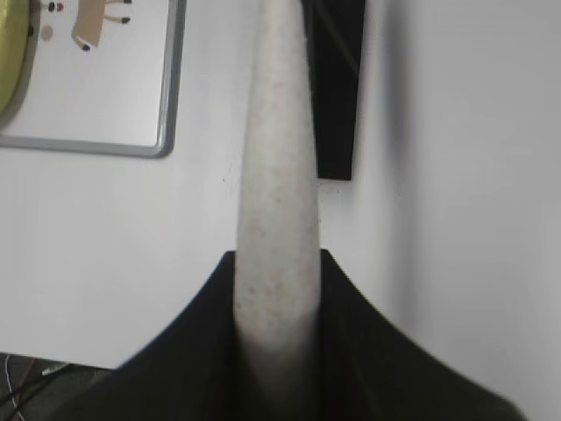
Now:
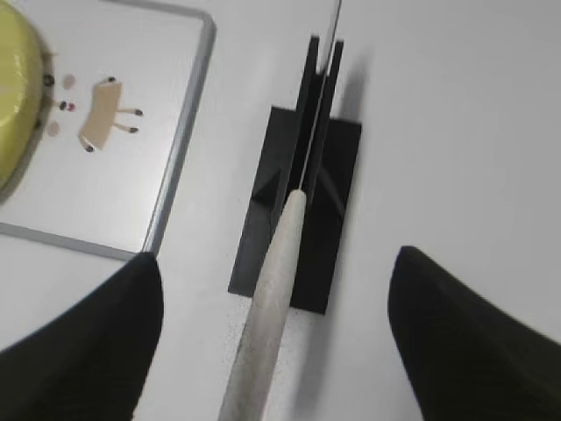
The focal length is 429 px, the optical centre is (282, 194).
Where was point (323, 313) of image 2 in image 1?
[350, 178]
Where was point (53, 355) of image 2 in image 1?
on the gripper
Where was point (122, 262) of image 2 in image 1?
[138, 158]
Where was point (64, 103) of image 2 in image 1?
[52, 3]
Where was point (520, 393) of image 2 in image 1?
on the gripper
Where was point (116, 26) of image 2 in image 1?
out of view
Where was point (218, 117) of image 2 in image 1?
out of view
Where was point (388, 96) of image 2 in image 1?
out of view
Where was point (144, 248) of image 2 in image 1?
[158, 140]
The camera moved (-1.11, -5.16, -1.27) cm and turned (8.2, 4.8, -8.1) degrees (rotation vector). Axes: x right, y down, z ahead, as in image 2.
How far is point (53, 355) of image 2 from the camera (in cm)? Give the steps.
Same point in image 1: it moves with the camera, so can't triangulate
Depth ≈ 7.1 cm
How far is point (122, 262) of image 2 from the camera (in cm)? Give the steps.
Same point in image 1: (138, 158)
Lens distortion: small
With the camera's turn undone = (138, 158) rotated by (-8.2, -4.8, 8.1) degrees = (100, 196)
Parallax in y = 196 - 262 = -66 px
Pixels from centre = 196 - 194 = 2 px
Depth = (focal length × move down - pixels from centre × move ahead) / parallax = (429 × (-5.16) - 2 × (-1.27)) / (-66) = (-2213.64 - (-2.54)) / (-66) = -2211.1 / (-66) = 33.5 cm
